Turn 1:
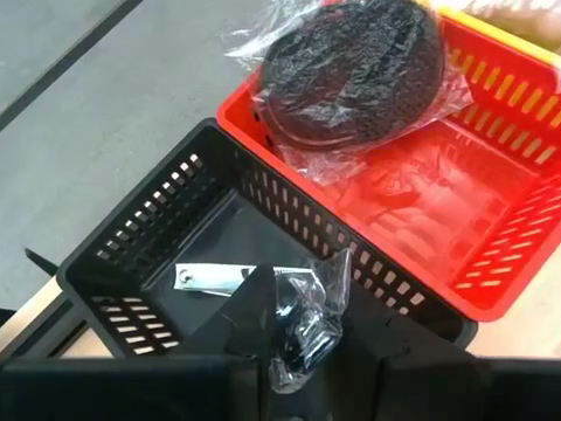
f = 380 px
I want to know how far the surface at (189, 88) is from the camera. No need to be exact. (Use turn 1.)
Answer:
1.38 metres
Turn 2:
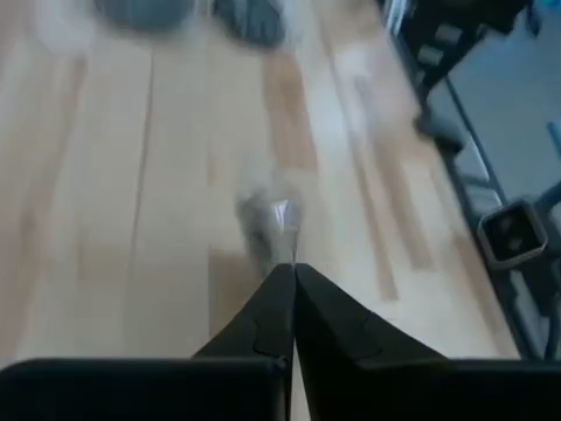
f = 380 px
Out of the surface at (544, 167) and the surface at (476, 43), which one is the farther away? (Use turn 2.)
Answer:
the surface at (544, 167)
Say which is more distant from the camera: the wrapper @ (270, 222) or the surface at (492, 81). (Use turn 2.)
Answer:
the surface at (492, 81)
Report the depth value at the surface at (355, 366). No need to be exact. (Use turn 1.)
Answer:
0.07 metres
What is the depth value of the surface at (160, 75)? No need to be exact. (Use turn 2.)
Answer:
0.28 metres
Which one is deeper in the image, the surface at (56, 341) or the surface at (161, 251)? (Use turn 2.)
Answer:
the surface at (161, 251)
